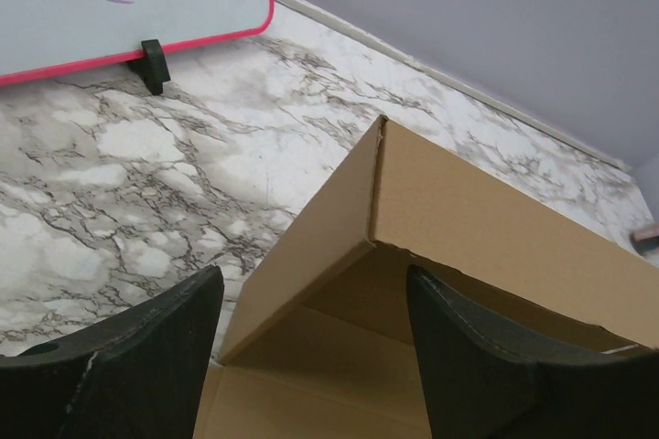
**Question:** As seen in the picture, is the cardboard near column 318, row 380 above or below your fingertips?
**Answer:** below

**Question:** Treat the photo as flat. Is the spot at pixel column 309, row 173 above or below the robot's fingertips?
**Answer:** above

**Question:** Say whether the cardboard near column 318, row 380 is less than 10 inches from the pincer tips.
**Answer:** yes

